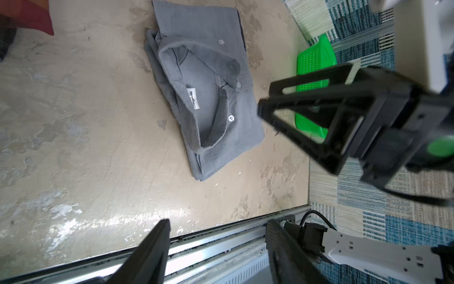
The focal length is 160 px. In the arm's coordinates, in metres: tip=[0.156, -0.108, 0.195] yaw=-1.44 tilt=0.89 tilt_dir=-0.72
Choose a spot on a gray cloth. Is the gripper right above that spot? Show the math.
Gray cloth: pixel (196, 52)
Going straight down, the gripper lands at: (128, 182)
Error right in the image ≈ 0.079 m
Error up in the image ≈ 0.191 m
Image right, in the arm's axes = (cos(yaw), sin(yaw)) = (cos(-1.44), sin(-1.44)) = (0.130, -0.991)
Image up, in the arm's axes = (-sin(yaw), cos(yaw)) = (0.991, 0.130)
Move = error right × image right + error up × image up = 0.079 × (0.130, -0.991) + 0.191 × (0.991, 0.130) = (0.200, -0.053) m
Goal = tip + move = (0.156, -0.108) + (0.200, -0.053) = (0.356, -0.161) m
Distance to move = √(0.200² + (-0.053)²) = 0.207 m
Lined up (within 0.02 m)? 0.207 ≥ 0.02, so no
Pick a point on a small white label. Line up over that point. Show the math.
Small white label: pixel (191, 91)
Going straight down, the gripper lands at: (128, 182)
Error right in the image ≈ 0.077 m
Error up in the image ≈ 0.133 m
Image right, in the arm's axes = (cos(yaw), sin(yaw)) = (cos(-1.44), sin(-1.44)) = (0.130, -0.991)
Image up, in the arm's axes = (-sin(yaw), cos(yaw)) = (0.991, 0.130)
Move = error right × image right + error up × image up = 0.077 × (0.130, -0.991) + 0.133 × (0.991, 0.130) = (0.142, -0.059) m
Goal = tip + move = (0.156, -0.108) + (0.142, -0.059) = (0.298, -0.167) m
Distance to move = √(0.142² + (-0.059)²) = 0.154 m
Lined up already (within 0.02 m)? 0.154 ≥ 0.02, so no
